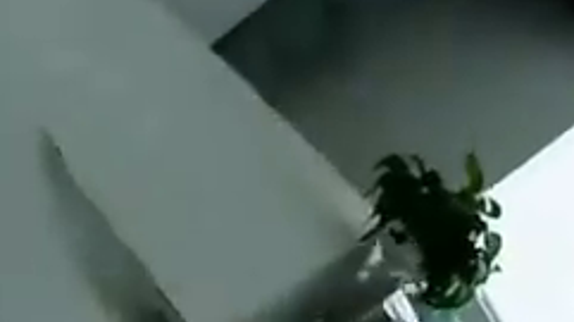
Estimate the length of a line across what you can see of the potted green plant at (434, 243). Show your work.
Real size ≈ 32.1 cm
Edges: (432, 171), (436, 309)
Size in pixels = √((436 − 432)² + (309 − 171)²) = 138 px
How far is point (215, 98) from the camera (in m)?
0.93
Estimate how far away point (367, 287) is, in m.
0.21
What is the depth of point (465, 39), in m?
2.95
